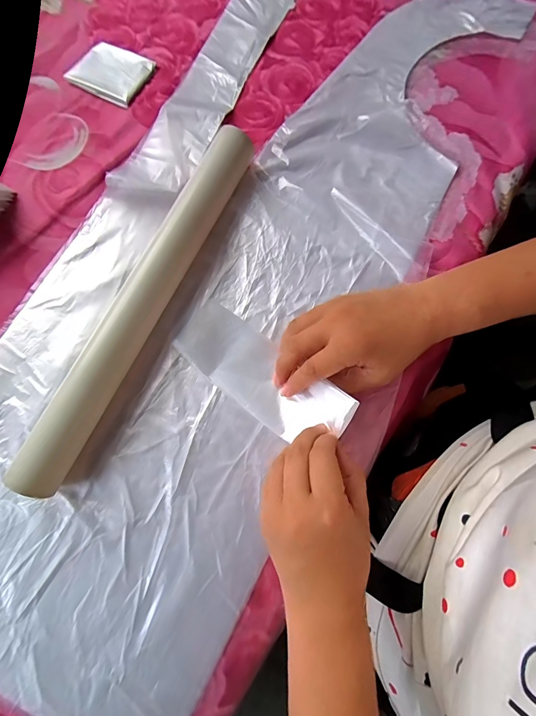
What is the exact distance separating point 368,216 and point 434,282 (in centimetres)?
9.8

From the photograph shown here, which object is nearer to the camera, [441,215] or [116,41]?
[441,215]

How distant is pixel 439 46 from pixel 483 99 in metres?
0.08

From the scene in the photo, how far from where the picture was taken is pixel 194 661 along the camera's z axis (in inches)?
10.02

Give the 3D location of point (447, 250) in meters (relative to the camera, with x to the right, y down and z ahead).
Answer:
(0.172, -0.103, 0.318)

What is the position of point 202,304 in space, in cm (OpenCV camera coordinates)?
(-6.1, -5.0, 30.9)

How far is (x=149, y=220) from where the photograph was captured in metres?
0.33

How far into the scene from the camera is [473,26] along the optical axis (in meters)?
0.37

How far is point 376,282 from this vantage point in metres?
0.31

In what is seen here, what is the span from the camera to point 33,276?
1.067ft

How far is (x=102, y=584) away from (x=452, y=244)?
428mm

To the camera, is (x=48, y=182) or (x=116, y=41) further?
(x=116, y=41)

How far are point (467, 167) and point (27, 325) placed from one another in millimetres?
456

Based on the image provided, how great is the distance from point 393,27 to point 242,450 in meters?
0.48

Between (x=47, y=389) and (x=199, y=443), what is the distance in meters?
0.14

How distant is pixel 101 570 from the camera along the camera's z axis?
0.877 feet

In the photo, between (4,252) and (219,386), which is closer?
(219,386)

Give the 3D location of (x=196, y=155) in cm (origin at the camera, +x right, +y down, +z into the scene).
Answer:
(-7.5, -21.1, 34.6)

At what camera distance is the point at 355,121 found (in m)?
0.34

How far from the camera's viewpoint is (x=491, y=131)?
346 millimetres

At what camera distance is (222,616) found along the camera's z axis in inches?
10.19

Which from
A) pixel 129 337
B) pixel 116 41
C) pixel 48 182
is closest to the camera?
pixel 129 337

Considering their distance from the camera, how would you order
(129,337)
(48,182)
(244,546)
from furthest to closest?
(48,182)
(129,337)
(244,546)
